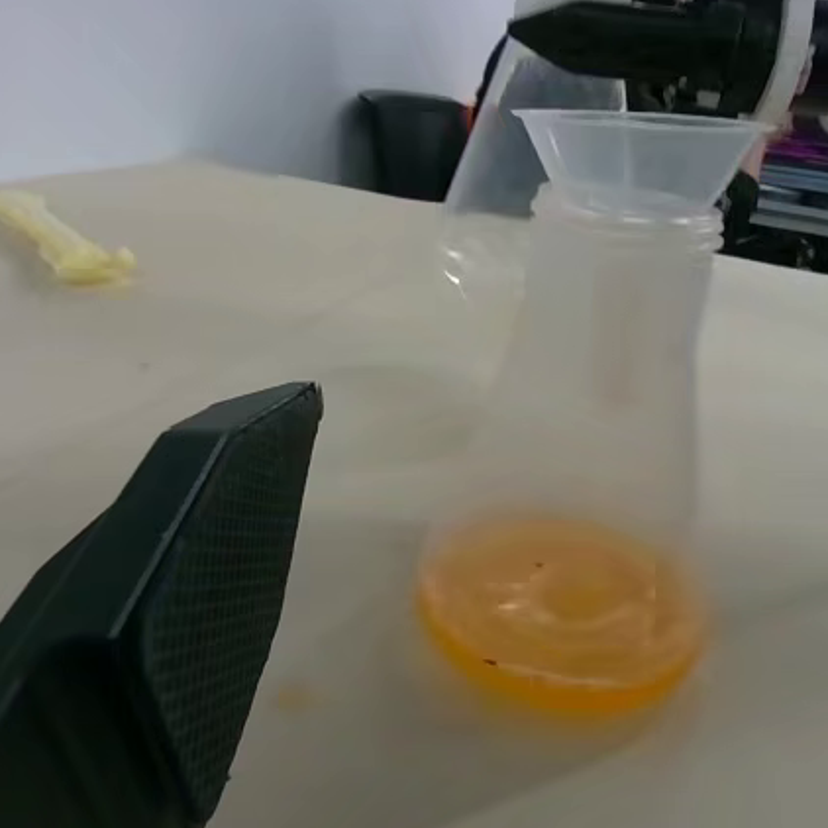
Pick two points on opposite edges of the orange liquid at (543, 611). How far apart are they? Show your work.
Actual span ≈ 8.6 cm
Edges: (421, 589), (701, 640)
Span in the image = sqrt((701 - 421)^2 + (640 - 589)^2) = 285 px
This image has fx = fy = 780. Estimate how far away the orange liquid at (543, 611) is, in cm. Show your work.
Distance from the camera = focal length * actual span / span in the image = 780 * 8.6 / 285 = 23.5 cm
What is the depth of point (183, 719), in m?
0.062
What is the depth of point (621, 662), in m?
0.218
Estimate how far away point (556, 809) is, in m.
0.175
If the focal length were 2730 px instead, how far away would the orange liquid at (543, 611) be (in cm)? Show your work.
Distance from the camera = focal length * actual span / span in the image = 2730 * 8.6 / 285 = 82.4 cm
